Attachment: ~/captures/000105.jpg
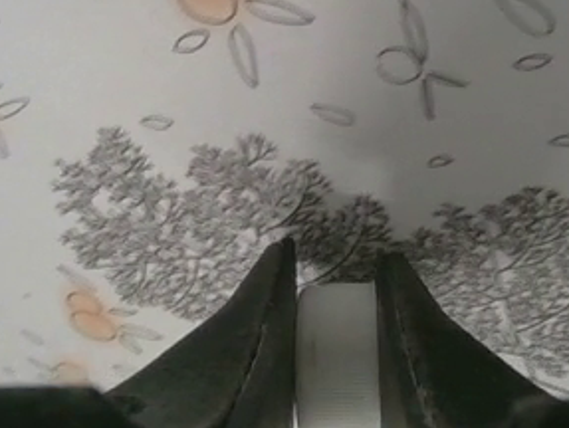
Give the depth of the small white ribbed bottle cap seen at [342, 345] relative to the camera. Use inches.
5.4 inches
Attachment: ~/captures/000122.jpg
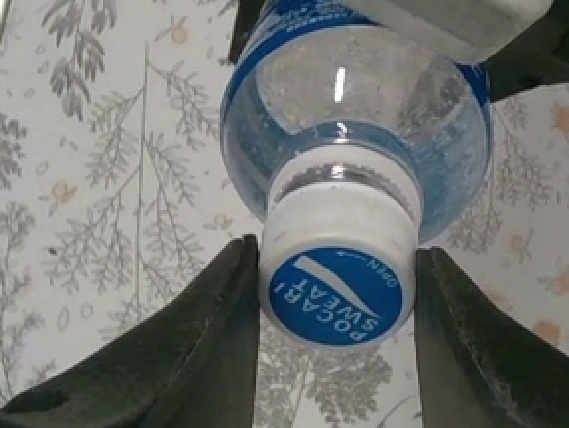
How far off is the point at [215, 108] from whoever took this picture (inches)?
17.1 inches
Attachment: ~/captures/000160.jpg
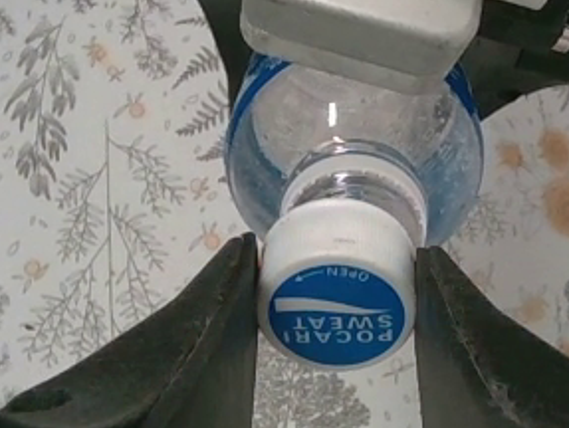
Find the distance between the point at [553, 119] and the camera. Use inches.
21.1 inches
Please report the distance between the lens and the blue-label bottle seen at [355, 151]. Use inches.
6.2 inches
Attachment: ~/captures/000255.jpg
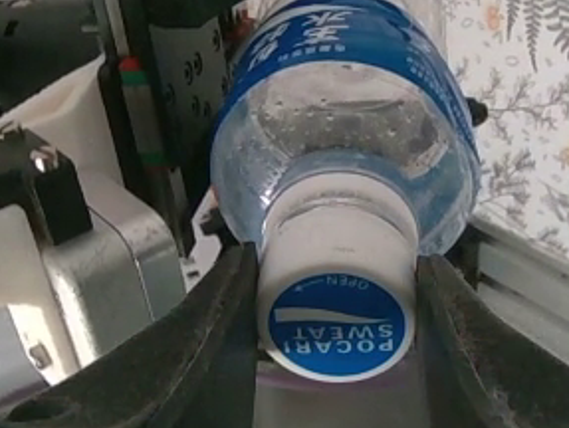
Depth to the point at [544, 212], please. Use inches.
18.0 inches
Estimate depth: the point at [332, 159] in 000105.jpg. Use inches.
5.3 inches
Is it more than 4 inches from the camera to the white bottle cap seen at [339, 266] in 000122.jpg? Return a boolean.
True
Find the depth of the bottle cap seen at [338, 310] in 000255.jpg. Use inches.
5.3 inches
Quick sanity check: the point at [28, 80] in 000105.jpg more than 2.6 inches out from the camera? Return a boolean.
True
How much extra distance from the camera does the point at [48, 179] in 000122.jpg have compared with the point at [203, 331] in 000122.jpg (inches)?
12.3 inches
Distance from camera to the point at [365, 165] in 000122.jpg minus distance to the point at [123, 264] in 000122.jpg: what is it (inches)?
-10.3 inches
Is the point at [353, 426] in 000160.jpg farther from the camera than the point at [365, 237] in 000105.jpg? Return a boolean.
True
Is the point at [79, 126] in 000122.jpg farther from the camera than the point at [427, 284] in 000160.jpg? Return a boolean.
True
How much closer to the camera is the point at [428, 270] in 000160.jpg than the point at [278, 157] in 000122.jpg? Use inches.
1.6 inches
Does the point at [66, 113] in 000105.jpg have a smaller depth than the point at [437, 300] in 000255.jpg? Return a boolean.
False
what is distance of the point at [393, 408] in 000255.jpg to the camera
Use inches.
26.7 inches
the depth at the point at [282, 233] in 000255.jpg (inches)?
5.6 inches
